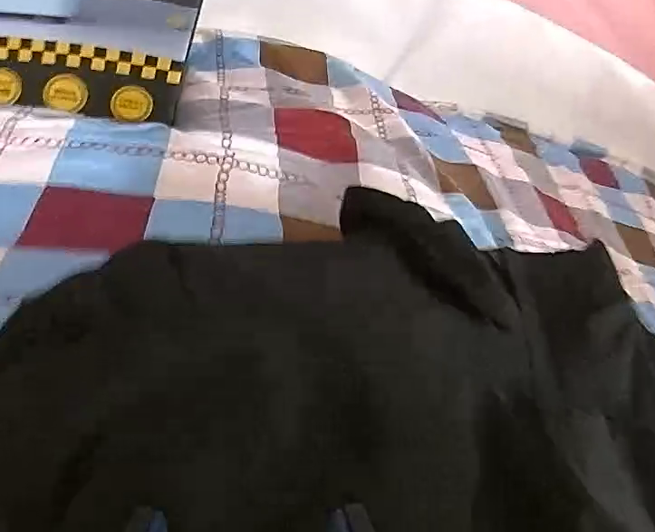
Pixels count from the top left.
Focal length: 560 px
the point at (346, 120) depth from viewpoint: 50.1 centimetres
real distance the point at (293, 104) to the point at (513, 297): 27.8 centimetres
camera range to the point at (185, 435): 16.6 centimetres
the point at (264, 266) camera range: 24.1 centimetres
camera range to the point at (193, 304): 20.4 centimetres
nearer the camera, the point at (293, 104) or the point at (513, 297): the point at (513, 297)
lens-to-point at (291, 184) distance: 41.0 centimetres
